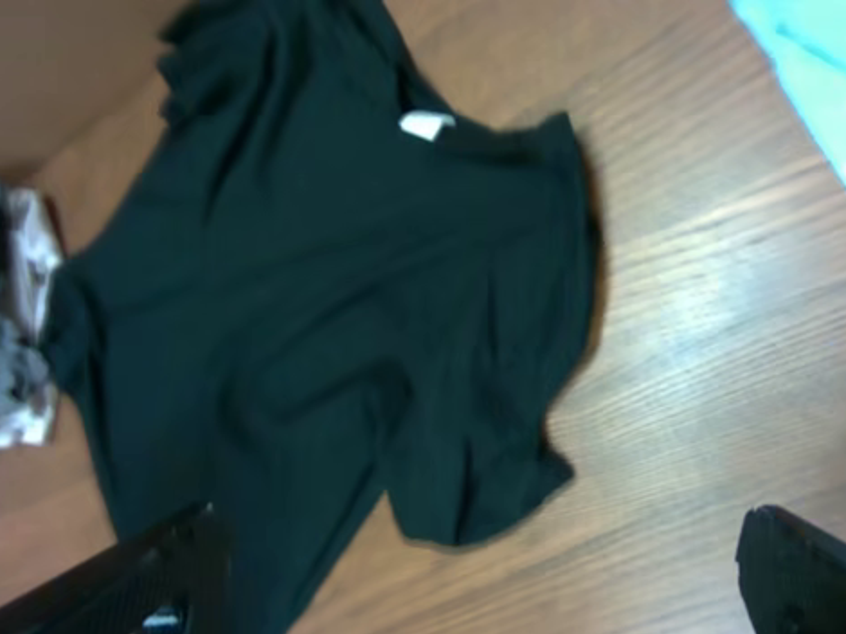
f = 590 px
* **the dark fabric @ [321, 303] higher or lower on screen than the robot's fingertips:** higher
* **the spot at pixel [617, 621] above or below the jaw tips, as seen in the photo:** below
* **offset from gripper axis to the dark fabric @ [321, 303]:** 14 cm left / 12 cm down
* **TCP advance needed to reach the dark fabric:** 37 cm
